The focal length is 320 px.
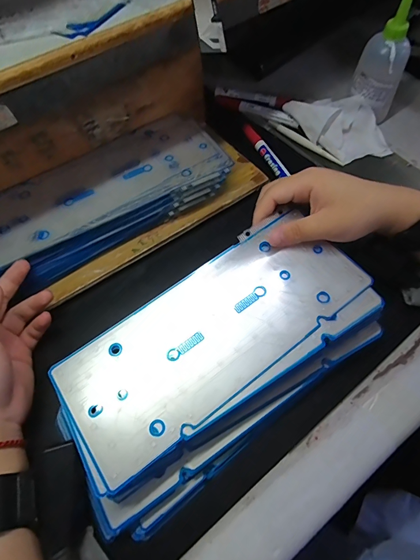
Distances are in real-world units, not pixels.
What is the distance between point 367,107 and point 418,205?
24.0cm

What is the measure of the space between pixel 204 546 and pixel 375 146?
1.705 feet

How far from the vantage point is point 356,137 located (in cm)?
47.2

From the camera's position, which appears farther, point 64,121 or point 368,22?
point 368,22

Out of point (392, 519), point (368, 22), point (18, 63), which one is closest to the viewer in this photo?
point (18, 63)

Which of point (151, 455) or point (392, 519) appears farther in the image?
point (392, 519)

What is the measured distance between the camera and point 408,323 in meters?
0.35

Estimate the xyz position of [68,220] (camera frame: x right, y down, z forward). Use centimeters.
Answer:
(-15.3, -6.4, 35.3)

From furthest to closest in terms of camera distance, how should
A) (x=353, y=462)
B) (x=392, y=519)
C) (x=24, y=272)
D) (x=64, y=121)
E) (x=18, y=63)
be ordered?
(x=392, y=519) > (x=64, y=121) > (x=24, y=272) > (x=353, y=462) > (x=18, y=63)

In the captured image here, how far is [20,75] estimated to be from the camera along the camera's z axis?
0.24m

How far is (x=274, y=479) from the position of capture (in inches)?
11.15

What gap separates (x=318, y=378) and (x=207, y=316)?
12.0cm

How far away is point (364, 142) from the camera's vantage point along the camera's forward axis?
47.2 cm

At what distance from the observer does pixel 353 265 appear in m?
0.32

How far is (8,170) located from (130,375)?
280 mm

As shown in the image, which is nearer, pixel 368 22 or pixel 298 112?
pixel 298 112

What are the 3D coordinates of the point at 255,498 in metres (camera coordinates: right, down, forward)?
(0.039, 0.188, 0.279)

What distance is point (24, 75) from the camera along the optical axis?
24.1 cm

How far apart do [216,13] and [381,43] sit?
0.880 feet

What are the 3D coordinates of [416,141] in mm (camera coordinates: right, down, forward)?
(307, -206, 481)

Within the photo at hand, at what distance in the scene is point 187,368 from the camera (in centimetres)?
27.3

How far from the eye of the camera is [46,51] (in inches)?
9.45

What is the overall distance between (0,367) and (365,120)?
1.754ft
